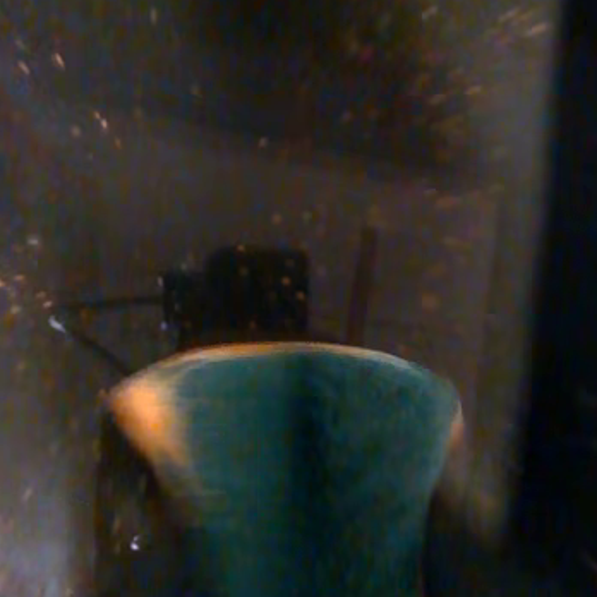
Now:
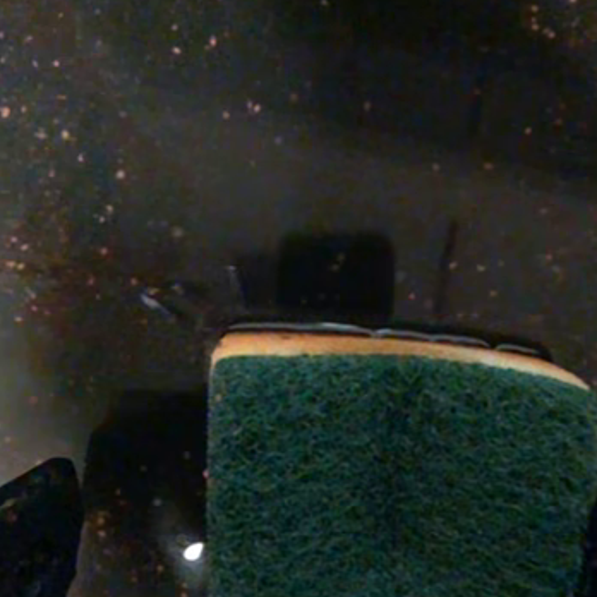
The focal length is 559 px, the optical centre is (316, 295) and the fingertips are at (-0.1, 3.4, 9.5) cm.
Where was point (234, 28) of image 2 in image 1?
[119, 21]
